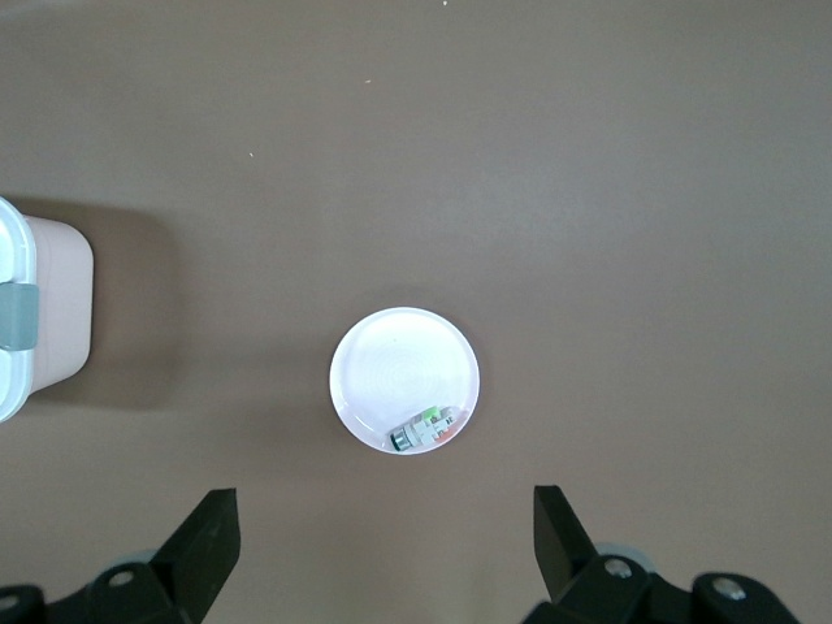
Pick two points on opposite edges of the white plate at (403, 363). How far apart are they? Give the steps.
Real size: about 18.4 cm
Edge pixels: (330, 381), (479, 381)
Size in pixels = 479 - 330 = 149 px
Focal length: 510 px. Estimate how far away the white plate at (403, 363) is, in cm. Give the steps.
Depth = focal length * real size / size in pixels = 510 * 18.4 / 149 = 63.0 cm
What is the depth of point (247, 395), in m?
0.640
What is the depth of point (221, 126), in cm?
61.0
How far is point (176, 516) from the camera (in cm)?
65.6
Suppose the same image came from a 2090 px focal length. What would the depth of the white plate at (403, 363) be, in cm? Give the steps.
Depth = focal length * real size / size in pixels = 2090 * 18.4 / 149 = 258.1 cm
